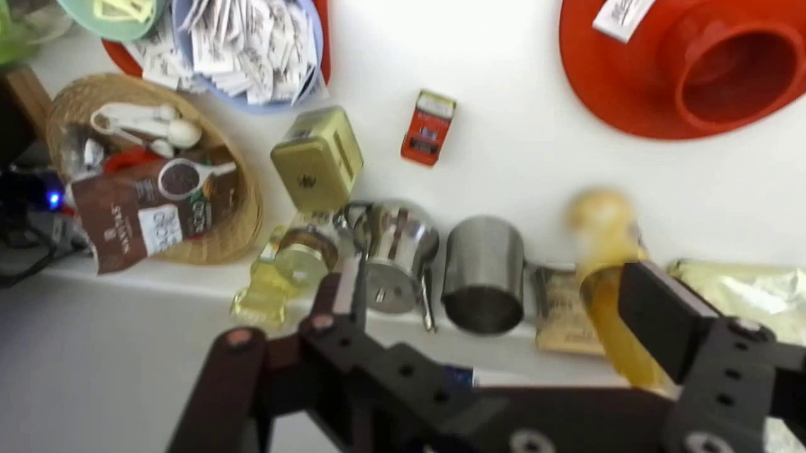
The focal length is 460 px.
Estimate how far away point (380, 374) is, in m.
0.091
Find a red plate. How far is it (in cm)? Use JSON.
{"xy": [604, 76], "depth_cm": 46.5}
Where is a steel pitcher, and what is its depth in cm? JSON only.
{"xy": [484, 270], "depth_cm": 53.9}
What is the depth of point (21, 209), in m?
0.664
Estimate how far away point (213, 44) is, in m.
0.455
